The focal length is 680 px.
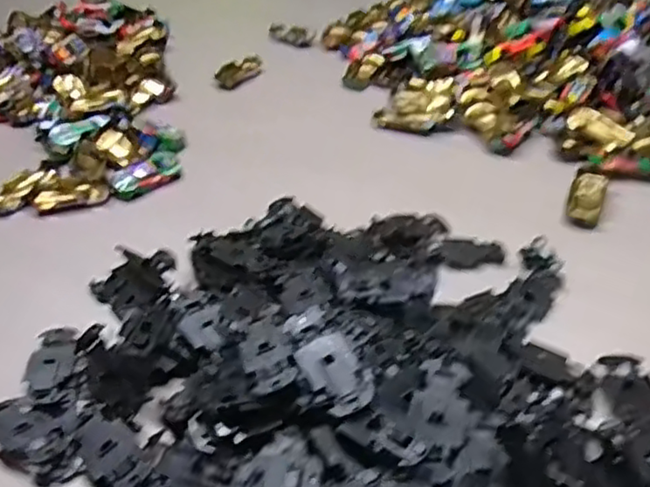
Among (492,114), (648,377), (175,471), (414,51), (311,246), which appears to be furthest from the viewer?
(414,51)

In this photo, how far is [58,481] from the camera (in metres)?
0.379

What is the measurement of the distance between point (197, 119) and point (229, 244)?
0.759 ft

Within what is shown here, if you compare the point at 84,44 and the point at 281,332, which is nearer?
the point at 281,332

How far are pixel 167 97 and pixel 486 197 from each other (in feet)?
1.174

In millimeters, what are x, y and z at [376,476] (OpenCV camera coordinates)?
(27, 120, 351)

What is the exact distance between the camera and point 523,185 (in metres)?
0.575

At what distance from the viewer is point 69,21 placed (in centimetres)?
79.4

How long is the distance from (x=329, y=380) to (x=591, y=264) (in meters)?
0.237

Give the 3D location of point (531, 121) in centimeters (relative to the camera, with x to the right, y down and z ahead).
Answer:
(19.4, -11.4, 63.7)

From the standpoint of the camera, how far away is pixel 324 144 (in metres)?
0.644

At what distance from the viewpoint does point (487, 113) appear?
653mm

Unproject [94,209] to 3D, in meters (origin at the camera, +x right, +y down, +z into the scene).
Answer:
(-0.196, -0.029, 0.577)

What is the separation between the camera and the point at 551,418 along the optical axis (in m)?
0.367

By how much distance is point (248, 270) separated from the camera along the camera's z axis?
47.9cm

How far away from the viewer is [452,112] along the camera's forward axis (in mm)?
658

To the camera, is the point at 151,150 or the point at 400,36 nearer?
the point at 151,150

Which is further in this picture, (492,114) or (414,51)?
(414,51)

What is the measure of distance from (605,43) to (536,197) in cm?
21.3

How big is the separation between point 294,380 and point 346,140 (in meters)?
0.325

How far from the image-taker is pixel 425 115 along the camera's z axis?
0.658m

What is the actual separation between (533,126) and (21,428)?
1.615 ft

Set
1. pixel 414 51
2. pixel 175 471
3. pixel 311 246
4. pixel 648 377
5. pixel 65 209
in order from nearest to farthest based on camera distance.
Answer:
pixel 175 471, pixel 648 377, pixel 311 246, pixel 65 209, pixel 414 51
